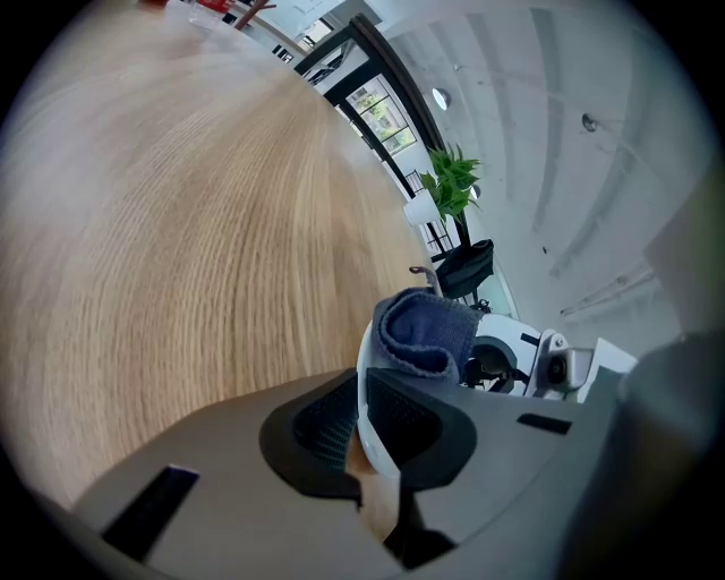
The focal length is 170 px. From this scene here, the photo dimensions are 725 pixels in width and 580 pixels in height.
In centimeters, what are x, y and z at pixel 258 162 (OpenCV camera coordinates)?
(-7.2, -8.9, 9.6)

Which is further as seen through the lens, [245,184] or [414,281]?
[414,281]

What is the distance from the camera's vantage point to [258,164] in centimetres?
9.5

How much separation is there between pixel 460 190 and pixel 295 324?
1.780 ft

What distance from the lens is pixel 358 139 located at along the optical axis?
0.402m

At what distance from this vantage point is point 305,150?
0.151 meters

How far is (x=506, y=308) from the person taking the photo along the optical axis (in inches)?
163.65

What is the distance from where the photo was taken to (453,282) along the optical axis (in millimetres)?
1169

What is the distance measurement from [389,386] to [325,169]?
0.217 metres

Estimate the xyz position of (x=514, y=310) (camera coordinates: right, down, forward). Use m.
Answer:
(4.519, 0.721, 3.983)

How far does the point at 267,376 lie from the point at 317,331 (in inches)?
1.53

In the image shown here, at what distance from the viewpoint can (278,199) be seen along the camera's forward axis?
0.103m

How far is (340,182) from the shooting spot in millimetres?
194

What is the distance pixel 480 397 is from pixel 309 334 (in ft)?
0.290

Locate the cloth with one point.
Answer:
(426, 332)

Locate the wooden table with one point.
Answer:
(170,225)

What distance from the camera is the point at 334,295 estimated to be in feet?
0.400

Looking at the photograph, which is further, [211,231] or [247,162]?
[247,162]

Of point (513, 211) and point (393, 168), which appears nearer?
point (393, 168)

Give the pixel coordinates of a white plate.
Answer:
(376, 451)
